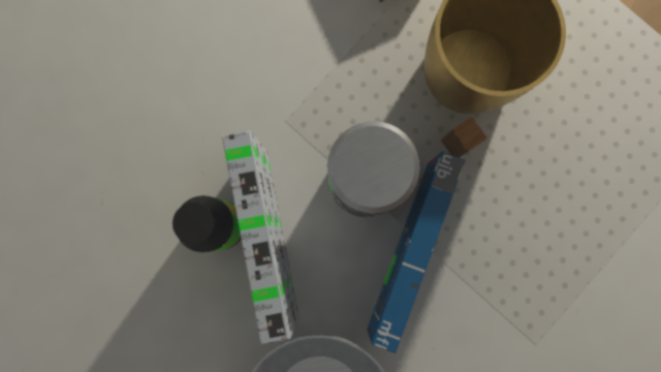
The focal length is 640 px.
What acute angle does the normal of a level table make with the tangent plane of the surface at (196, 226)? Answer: 90 degrees
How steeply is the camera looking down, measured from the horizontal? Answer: 86 degrees
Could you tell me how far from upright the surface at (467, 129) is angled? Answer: 90 degrees
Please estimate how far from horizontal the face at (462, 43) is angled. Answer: 0 degrees
